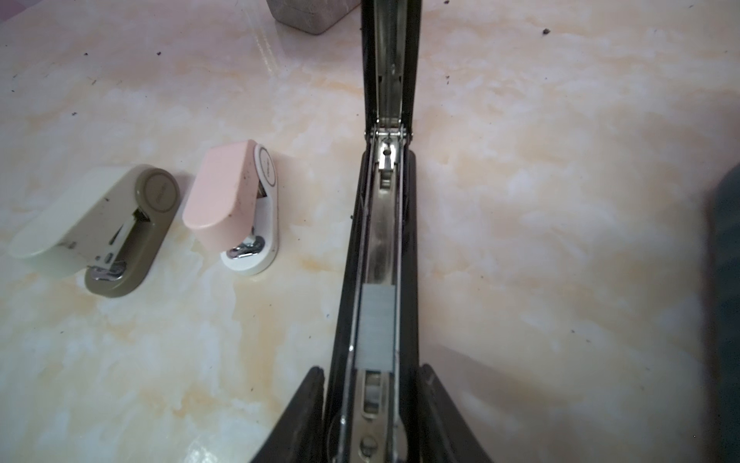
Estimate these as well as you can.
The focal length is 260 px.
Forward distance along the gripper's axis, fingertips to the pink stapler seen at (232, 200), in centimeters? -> 4.1 cm.
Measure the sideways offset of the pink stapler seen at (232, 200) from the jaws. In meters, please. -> Left: 0.055 m.
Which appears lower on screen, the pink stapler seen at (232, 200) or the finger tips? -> The finger tips.
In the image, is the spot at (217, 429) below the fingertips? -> Yes.
